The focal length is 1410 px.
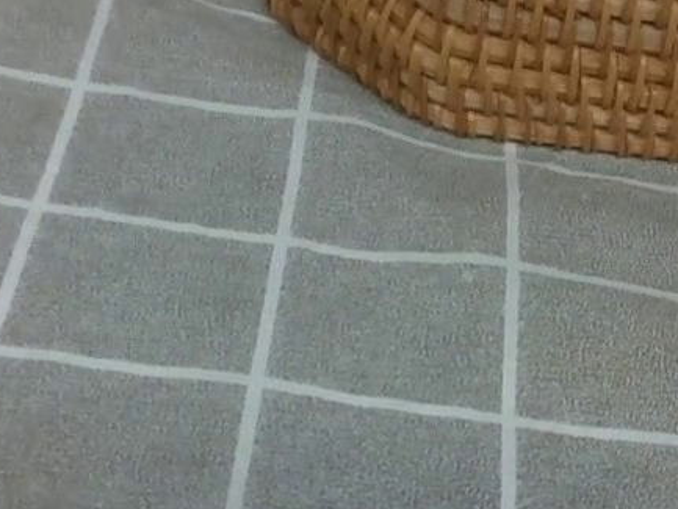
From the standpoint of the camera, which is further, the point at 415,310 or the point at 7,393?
the point at 415,310

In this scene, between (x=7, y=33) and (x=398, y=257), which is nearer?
(x=398, y=257)

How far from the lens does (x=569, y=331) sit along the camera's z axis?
0.290 meters

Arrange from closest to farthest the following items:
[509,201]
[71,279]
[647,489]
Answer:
[647,489] → [71,279] → [509,201]

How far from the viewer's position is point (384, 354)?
0.280 meters

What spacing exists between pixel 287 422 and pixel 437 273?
53 mm

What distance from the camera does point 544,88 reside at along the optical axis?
0.321 meters

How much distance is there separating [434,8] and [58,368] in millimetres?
113

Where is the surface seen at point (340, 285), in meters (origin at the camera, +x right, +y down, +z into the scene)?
(0.000, 0.006, 0.292)

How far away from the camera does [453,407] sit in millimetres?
272

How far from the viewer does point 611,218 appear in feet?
1.042

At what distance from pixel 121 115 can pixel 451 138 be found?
0.075 metres

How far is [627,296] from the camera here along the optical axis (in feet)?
0.983

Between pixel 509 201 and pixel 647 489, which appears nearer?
pixel 647 489

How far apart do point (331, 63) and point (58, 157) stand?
7.1cm

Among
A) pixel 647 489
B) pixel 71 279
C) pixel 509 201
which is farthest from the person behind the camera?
pixel 509 201

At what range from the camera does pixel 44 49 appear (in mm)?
338

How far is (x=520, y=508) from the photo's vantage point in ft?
0.840

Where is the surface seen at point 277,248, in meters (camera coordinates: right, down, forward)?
(-0.013, -0.001, 0.299)

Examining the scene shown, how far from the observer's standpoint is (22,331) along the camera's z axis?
275 mm

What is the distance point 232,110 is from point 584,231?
0.085 m

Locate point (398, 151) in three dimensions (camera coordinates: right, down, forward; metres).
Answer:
(0.014, -0.024, 0.326)

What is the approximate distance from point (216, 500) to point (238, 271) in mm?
58
